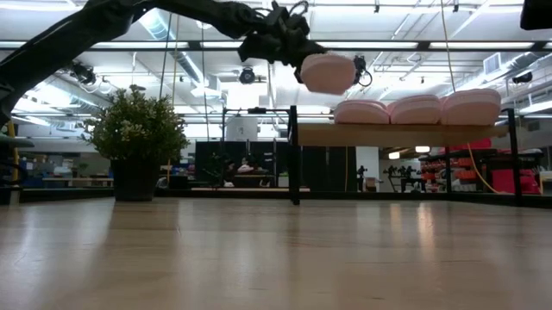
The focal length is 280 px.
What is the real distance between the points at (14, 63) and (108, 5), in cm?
16.1
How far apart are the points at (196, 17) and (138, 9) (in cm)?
11.0
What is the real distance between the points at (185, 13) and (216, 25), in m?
0.07
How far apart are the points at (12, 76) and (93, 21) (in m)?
0.14
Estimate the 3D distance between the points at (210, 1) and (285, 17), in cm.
16.0
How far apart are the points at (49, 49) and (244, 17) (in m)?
0.36
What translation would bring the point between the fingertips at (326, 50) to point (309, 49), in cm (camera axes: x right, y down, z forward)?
-3.4, -0.3, 0.3
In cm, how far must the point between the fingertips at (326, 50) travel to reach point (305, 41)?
4.8
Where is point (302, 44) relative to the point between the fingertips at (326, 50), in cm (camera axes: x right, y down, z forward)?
-4.7, -1.9, 1.7
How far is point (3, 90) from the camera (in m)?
0.39
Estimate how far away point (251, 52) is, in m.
0.66
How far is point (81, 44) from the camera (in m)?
0.45
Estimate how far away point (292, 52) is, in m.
0.58
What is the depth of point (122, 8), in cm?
47.0
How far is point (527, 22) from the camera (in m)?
0.29
